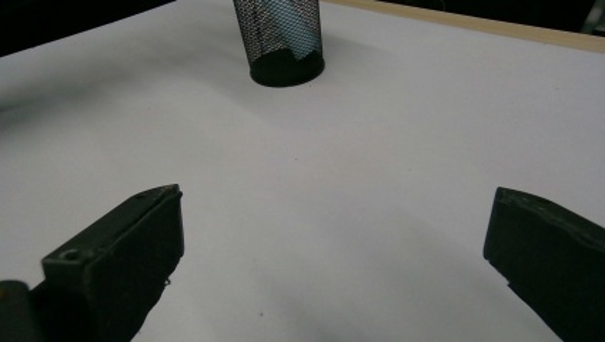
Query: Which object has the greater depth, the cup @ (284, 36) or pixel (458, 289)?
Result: The cup @ (284, 36)
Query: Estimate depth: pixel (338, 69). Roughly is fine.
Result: 32 centimetres
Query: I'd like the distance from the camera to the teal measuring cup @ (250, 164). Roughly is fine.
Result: Not in view
